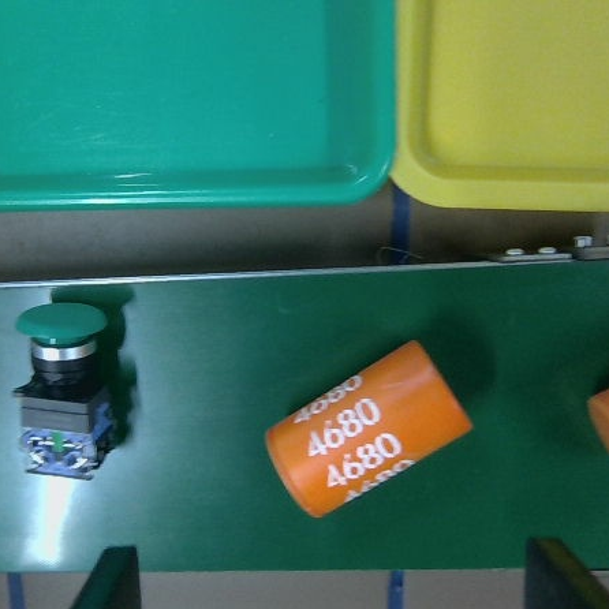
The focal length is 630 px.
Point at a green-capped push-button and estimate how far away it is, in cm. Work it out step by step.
Position in the image: (58, 324)
Edge pixels: (17, 324), (105, 324)
Span in pixels = 105 - 17 = 88 px
True span ≈ 3.9 cm
Distance from the camera = focal length * true span / span in pixels = 630 * 3.9 / 88 = 27.9 cm
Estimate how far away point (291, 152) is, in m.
0.347
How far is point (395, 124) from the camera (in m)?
0.317
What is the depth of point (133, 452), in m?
0.318
